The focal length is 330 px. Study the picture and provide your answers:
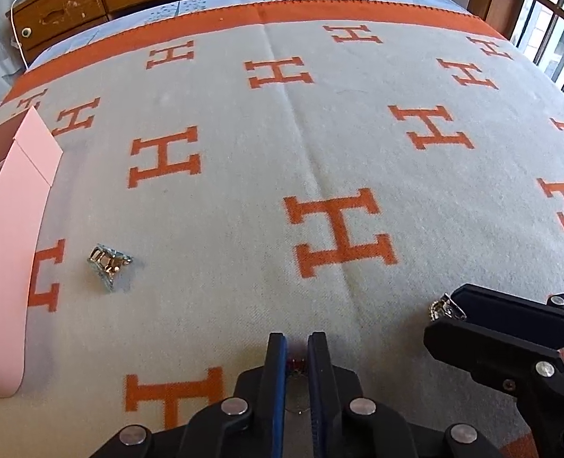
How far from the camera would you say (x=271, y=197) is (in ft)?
0.54

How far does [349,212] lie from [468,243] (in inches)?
2.54

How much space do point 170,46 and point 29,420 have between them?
32.4 centimetres

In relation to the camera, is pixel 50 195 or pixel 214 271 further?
pixel 50 195

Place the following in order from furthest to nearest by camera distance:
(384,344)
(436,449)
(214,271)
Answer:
(214,271) → (384,344) → (436,449)

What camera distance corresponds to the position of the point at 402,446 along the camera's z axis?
57 millimetres

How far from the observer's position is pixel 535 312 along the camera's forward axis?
0.10m

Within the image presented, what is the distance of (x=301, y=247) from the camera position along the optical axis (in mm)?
150

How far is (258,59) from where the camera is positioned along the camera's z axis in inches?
9.69

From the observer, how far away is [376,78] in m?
0.23

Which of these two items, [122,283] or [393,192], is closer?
[122,283]

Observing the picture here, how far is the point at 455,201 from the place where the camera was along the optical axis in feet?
0.53

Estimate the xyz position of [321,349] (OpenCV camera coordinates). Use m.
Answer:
(0.013, 0.040, 0.103)

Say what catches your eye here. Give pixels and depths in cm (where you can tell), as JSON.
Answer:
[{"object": "box", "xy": [1, 247]}, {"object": "blanket", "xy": [271, 199], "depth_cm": 16.5}, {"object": "clip", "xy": [110, 264], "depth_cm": 13.9}]

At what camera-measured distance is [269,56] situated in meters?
0.25

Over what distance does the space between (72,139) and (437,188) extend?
25.5cm

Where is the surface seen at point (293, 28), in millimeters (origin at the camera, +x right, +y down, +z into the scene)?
(10, -199, 280)

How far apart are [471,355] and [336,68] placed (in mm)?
222
